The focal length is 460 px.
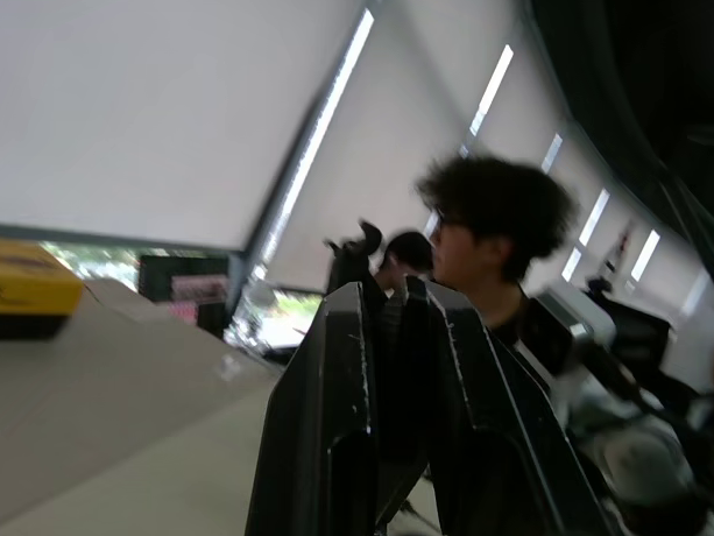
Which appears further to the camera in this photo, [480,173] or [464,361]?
[480,173]

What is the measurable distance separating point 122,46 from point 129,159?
23.5 centimetres

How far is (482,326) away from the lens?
7.3 cm

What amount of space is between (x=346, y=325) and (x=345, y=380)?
13mm

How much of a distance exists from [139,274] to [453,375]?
0.942 meters

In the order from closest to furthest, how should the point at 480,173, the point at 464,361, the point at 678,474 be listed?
the point at 464,361
the point at 678,474
the point at 480,173

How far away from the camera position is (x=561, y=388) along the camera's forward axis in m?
0.294

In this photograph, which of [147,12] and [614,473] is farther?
[147,12]

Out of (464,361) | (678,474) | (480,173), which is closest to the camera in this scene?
(464,361)

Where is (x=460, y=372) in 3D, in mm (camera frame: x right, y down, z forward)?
(14, 15, 64)

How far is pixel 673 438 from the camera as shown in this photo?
29.0 centimetres

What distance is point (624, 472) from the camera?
0.976 ft

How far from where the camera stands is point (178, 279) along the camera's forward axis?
39.81 inches

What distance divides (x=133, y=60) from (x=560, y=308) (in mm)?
934

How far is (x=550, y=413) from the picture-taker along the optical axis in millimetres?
63

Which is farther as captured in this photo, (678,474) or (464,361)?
(678,474)

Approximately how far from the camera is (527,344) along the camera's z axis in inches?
11.93

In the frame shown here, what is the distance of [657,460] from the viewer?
291 mm

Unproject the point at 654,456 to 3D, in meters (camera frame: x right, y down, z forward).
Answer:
(0.190, 0.121, 0.291)

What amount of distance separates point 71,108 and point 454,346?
0.986 meters

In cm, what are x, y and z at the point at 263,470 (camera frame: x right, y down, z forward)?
(-1.2, 2.6, 5.9)

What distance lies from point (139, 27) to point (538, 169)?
80.5cm

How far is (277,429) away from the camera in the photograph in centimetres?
6.2
